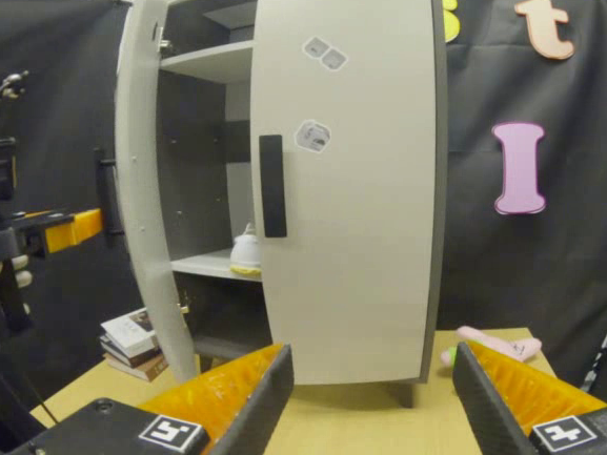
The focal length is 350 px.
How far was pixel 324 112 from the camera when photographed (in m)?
0.429

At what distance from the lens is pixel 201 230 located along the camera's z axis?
2.408 feet

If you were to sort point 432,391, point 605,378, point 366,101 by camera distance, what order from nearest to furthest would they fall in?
1. point 366,101
2. point 432,391
3. point 605,378

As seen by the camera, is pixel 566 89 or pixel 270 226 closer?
pixel 270 226

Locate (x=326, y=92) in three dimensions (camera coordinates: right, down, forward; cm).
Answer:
(2.5, -20.6, 42.1)

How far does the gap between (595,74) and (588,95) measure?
0.097 m

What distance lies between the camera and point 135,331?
2.434 ft

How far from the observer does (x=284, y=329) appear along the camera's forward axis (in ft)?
1.735

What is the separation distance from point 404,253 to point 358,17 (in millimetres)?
398

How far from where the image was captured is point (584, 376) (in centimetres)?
88.2

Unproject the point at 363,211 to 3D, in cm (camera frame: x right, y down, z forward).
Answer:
(8.3, -2.5, 46.0)

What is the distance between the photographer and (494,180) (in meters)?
0.877

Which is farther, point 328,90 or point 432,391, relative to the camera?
point 432,391

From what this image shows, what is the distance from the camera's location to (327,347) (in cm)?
53.0

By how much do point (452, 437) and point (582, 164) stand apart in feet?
3.064

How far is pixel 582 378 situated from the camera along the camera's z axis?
0.887m

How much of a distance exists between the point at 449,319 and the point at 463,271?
0.207 metres

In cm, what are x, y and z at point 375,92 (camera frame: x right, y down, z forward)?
(9.0, -20.6, 41.1)

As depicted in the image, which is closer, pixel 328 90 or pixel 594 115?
pixel 328 90

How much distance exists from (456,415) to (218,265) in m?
0.588

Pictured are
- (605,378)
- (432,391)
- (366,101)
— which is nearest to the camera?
(366,101)

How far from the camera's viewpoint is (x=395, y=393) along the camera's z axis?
633 millimetres

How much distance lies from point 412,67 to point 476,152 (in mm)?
614
